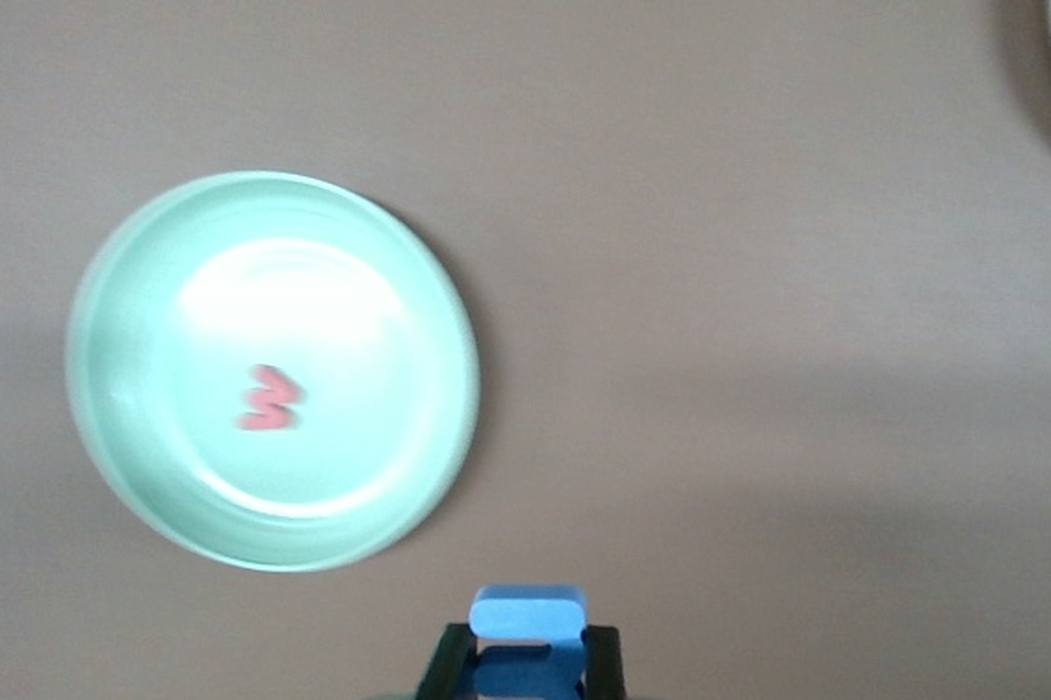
what depth is the green plate at (273, 357) at
(Unit: centimetres)
~37.7 cm
I'm curious how wide the green plate at (273, 357) is. (Unit: centimetres)
~20.4 cm
